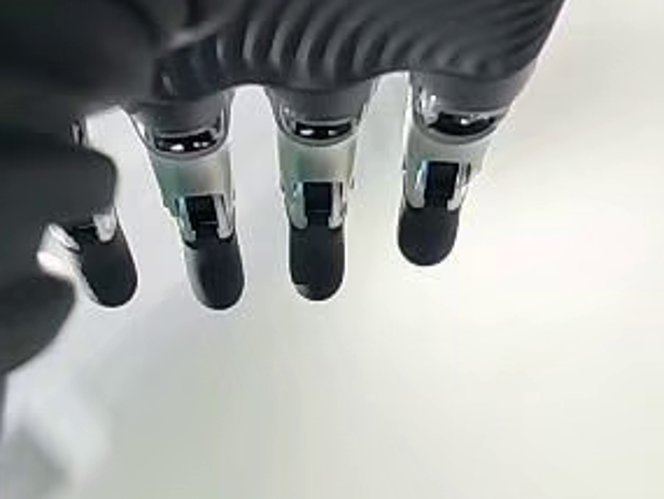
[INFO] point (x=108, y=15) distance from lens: 0.058 metres
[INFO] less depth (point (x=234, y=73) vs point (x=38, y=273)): Point (x=38, y=273)
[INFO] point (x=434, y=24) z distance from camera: 0.081 metres
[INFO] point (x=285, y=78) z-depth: 0.085 metres
